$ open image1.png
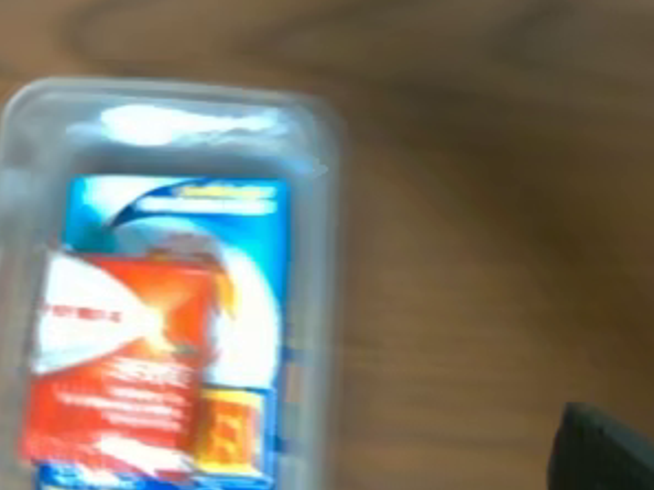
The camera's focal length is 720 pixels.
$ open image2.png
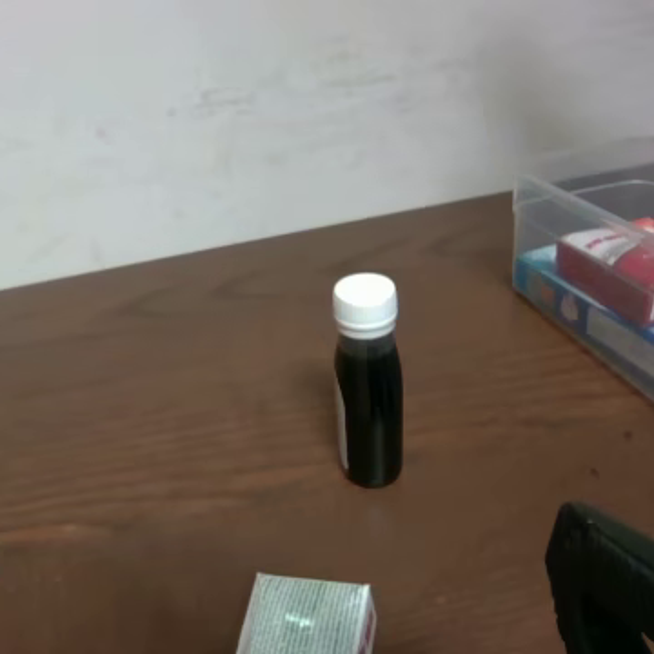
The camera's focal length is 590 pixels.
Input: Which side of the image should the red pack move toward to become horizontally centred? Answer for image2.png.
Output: left
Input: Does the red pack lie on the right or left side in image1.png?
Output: left
